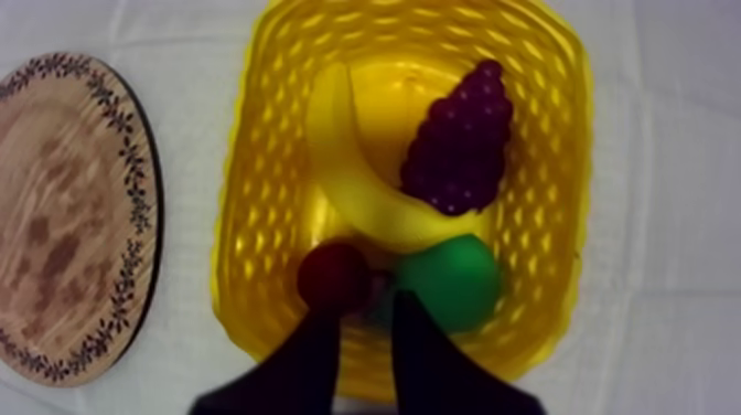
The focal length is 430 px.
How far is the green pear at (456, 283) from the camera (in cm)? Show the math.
Real span ≈ 6.4 cm
Opposite edges: (396, 278), (500, 287)
Span in the image = √((500 - 396)² + (287 - 278)²) = 104 px
Distance from the camera = focal length × real span / span in the image = 430 × 6.4 / 104 = 26.5 cm
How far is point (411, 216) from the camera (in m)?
0.271
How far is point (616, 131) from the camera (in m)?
0.308
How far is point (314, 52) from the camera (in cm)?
26.3
